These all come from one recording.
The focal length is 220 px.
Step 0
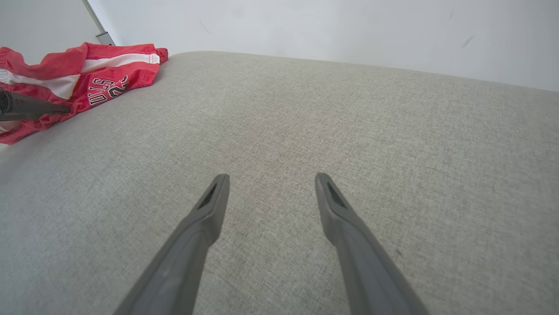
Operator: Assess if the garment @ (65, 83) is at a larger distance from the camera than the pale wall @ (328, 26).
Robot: no
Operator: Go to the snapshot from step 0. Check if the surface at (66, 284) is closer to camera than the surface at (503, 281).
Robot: no
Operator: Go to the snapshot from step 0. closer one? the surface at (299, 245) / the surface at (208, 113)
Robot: surface at (299, 245)
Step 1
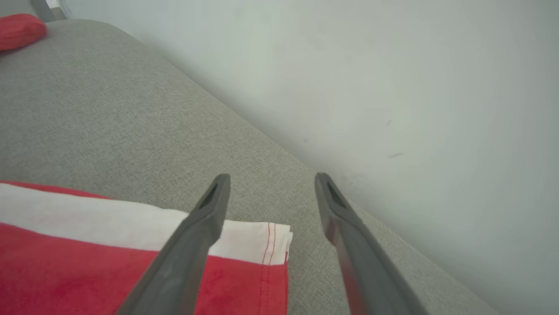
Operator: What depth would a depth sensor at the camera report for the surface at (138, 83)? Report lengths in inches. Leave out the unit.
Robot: 11.1
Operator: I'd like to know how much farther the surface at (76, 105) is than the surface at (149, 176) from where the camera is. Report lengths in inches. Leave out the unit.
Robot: 1.9
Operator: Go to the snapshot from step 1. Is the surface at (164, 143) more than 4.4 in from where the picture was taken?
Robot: yes
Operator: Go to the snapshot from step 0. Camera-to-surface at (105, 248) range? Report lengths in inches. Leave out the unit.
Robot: 5.5
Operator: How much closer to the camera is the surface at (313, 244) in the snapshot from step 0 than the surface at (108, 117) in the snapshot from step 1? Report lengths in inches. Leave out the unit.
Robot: 5.0
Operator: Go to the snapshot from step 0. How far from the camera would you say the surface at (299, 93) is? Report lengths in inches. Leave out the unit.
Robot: 8.3
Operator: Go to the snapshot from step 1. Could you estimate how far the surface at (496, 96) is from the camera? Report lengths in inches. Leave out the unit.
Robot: 6.9
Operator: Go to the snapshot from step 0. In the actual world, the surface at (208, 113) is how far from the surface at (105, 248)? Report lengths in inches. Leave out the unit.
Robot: 5.5
